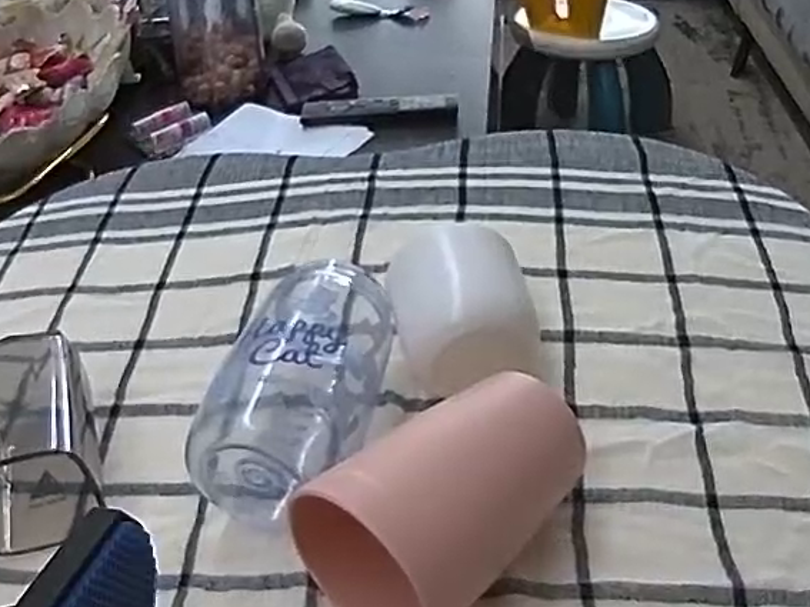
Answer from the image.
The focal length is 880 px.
Operator: Suppose the pink cup seen at (443, 506) is dragged straight away from the smoky square cup seen at (22, 440). Which way does it move in the camera's view, left or right?
Robot: right
Operator: Hit the smoky square cup seen at (22, 440) from its left side, as seen in the image: would it move toward the picture's middle?
Robot: yes
Operator: If the items were numbered upward starting from the bottom of the picture, which of the pink cup seen at (443, 506) or the white cup seen at (463, 304) gets the larger number?
Robot: the white cup
Operator: A scan reads the image's pixels row by row starting from the bottom. Which does it reach first, the smoky square cup seen at (22, 440) or the white cup seen at (463, 304)?
Robot: the smoky square cup
